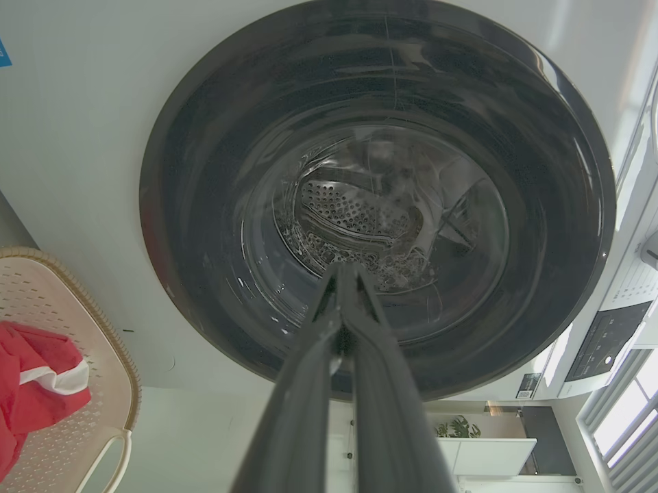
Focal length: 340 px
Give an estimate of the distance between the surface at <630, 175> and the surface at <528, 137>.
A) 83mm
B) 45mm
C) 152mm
C
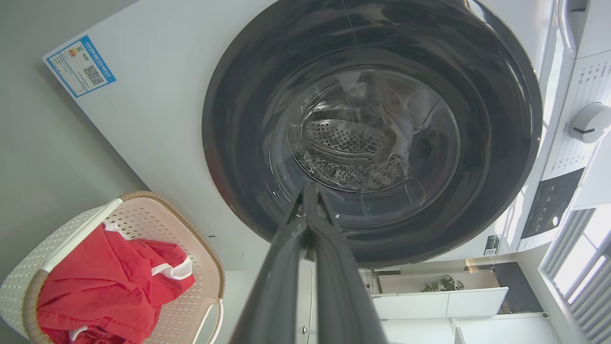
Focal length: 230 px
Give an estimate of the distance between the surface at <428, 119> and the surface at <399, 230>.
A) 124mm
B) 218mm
B
